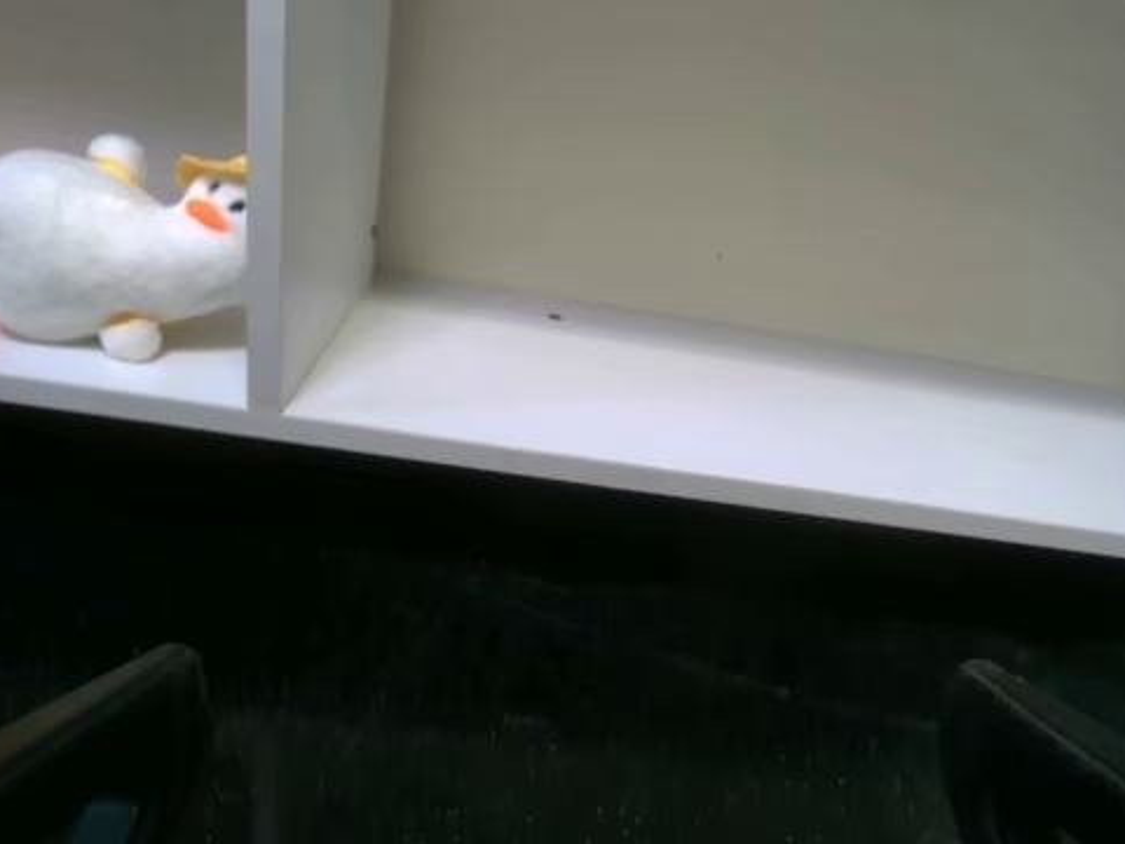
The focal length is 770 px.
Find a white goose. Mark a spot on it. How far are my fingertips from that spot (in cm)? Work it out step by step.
Where the fingertips would meet: at (577, 665), depth ~ 9.9 cm
White goose: at (87, 235), depth ~ 30.3 cm
Forward = object depth - fingertip depth = 30.3 - 9.9 = 20.4 cm
Right of the fingertips ~ -19.4 cm
Down from the fingertips ~ -10.8 cm
Distance = sqrt(forward**2 + right**2 + down**2) = sqrt(20.4**2 + (-19.4)**2 + (-10.8)**2) = 30.2 cm
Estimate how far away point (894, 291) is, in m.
0.500
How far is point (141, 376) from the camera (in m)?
0.310
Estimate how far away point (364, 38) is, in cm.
35.9
